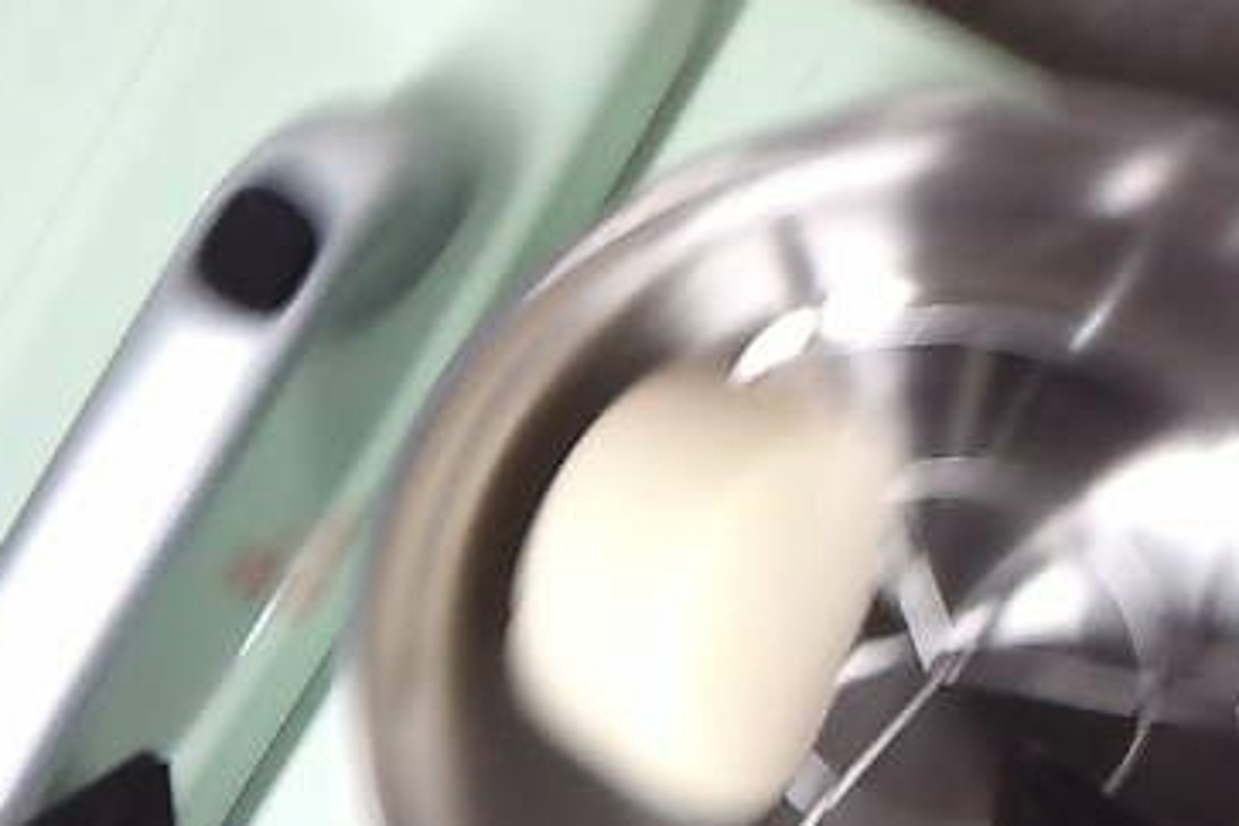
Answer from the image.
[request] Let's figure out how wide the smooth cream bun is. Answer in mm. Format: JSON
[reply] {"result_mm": 47}
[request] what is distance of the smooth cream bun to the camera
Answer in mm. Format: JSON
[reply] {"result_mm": 203}
